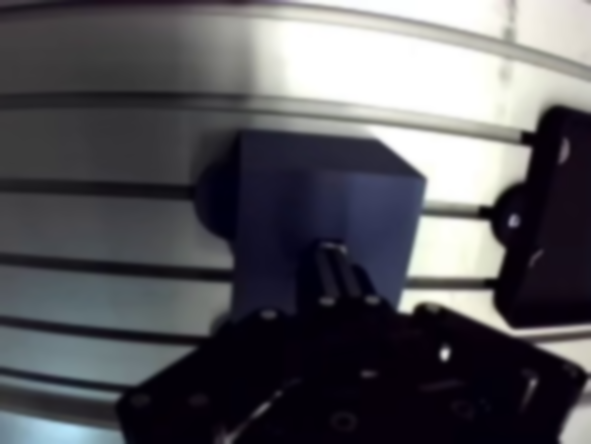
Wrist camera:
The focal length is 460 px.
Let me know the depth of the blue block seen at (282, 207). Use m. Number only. 0.174
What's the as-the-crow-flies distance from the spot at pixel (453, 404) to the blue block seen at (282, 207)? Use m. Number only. 0.106
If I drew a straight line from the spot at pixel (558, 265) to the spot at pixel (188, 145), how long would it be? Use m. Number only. 0.262
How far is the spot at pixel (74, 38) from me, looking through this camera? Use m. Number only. 0.200
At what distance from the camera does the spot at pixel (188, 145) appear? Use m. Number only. 0.230
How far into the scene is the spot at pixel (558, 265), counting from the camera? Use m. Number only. 0.286
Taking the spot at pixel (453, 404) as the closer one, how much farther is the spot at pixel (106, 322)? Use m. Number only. 0.182
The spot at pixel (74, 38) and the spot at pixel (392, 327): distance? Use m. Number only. 0.203
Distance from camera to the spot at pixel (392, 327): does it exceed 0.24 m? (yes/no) No.
